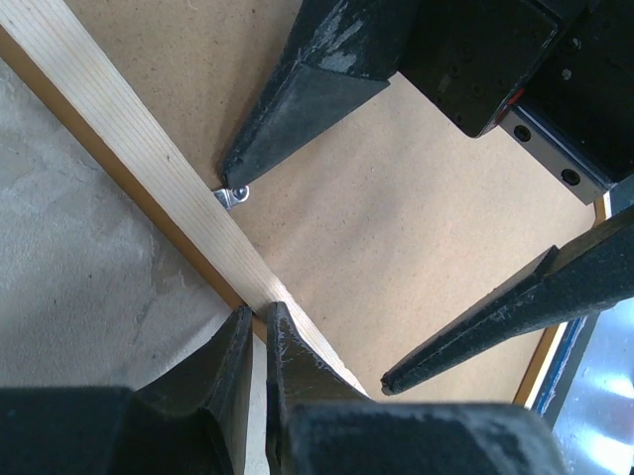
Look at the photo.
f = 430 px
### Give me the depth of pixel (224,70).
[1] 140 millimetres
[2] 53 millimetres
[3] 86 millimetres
1

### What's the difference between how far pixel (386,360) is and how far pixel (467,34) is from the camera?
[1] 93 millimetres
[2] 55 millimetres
1

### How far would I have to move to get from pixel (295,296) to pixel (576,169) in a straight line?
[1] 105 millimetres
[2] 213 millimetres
1

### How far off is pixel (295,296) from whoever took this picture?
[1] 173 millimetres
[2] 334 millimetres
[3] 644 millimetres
1

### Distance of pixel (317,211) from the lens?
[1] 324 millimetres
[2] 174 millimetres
2

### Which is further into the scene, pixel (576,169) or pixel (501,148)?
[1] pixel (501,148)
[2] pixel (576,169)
1

